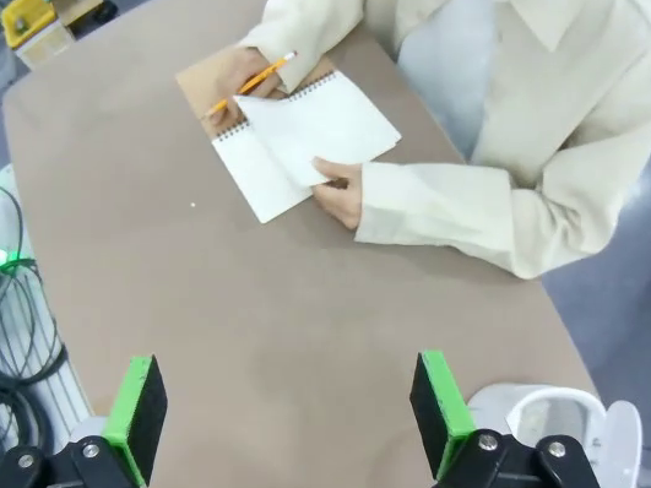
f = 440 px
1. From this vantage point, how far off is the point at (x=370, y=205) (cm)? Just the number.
48.0
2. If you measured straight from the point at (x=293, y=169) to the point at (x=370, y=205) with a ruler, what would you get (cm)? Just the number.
13.0
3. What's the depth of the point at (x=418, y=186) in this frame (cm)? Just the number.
49.0
